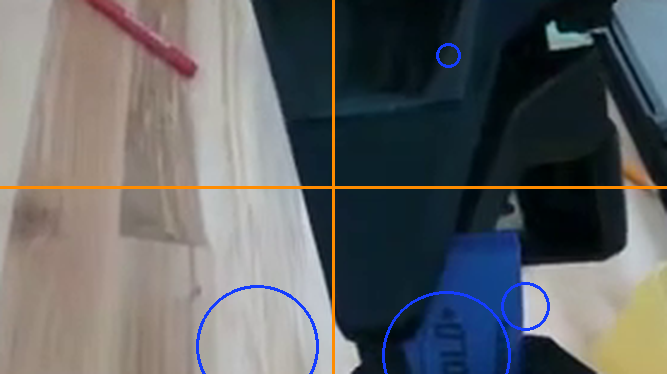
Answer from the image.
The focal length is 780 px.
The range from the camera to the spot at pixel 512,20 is one hundred thirty-three millimetres.
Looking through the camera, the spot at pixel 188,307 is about three hundred thirty-five millimetres away.
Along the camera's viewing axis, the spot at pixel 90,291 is three hundred twenty-two millimetres out.
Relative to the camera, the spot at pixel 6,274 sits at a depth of three hundred thirteen millimetres.
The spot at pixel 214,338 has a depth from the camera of three hundred twenty-nine millimetres.
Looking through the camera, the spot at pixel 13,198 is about three hundred thirty-eight millimetres away.
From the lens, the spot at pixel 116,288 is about three hundred twenty-seven millimetres away.
